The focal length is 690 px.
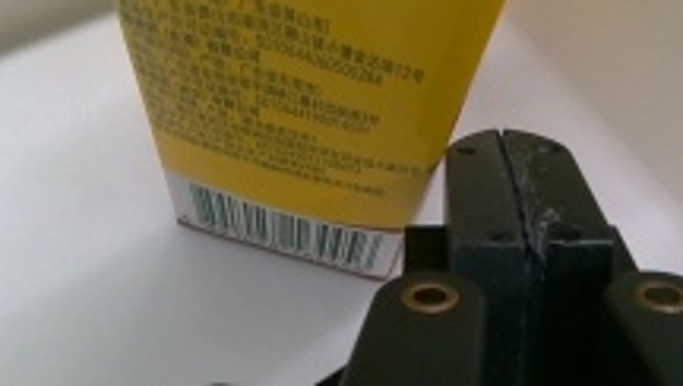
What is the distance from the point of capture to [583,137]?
0.483 feet

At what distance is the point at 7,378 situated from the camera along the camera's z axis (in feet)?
0.397

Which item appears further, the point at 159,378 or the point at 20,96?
the point at 20,96

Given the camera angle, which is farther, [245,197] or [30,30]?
[30,30]

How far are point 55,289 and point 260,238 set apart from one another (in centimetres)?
3.6

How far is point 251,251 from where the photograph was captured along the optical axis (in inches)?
5.18

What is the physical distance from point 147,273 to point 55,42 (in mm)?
54

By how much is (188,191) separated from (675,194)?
98 mm

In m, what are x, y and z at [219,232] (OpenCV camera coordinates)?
(-0.022, 0.007, 0.130)

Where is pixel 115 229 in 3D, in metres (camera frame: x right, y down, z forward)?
(-0.041, 0.007, 0.132)

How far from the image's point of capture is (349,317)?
0.420 ft

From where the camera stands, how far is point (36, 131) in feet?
0.457

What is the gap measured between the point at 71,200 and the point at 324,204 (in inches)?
2.05

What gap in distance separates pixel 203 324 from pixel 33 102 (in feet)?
0.184

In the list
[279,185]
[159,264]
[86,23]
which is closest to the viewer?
[279,185]

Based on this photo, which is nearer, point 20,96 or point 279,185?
point 279,185

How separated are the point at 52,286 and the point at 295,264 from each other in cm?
4.2

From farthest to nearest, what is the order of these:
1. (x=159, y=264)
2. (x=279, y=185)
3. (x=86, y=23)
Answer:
(x=86, y=23) → (x=159, y=264) → (x=279, y=185)

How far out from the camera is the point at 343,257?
12.6 centimetres

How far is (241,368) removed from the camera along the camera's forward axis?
0.124m

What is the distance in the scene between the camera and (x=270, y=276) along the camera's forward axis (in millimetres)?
130

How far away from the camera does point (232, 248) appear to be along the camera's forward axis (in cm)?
13.2

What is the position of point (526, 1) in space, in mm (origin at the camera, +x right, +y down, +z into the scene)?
(42, -43, 149)
